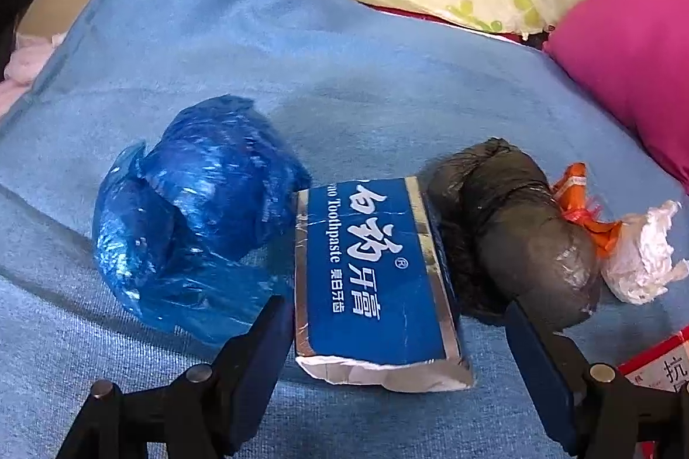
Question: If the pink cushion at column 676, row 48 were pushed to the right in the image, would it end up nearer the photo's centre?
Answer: No.

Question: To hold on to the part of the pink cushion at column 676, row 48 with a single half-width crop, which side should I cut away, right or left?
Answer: Left.

